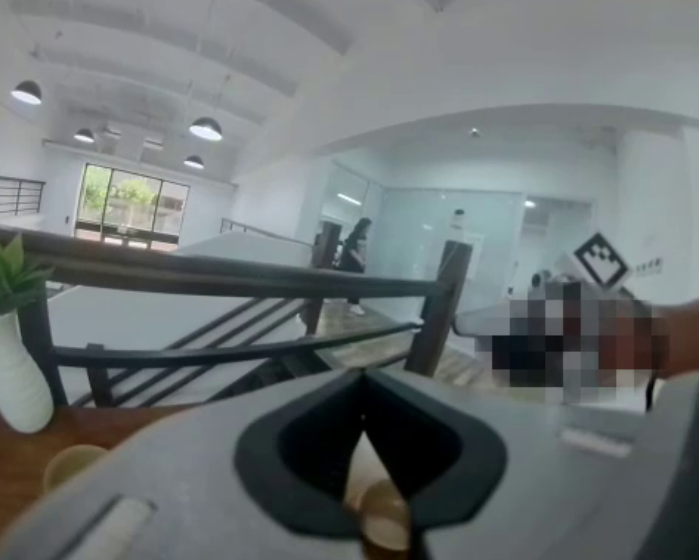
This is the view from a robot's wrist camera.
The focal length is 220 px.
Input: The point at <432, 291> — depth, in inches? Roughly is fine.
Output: 46 inches
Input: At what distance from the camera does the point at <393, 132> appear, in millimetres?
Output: 1688 millimetres
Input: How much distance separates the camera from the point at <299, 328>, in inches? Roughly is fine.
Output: 95 inches
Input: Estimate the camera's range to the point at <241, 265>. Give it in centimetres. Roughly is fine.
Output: 48 centimetres
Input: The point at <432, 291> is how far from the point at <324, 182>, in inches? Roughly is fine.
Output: 107 inches
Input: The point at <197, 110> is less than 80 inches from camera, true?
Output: No
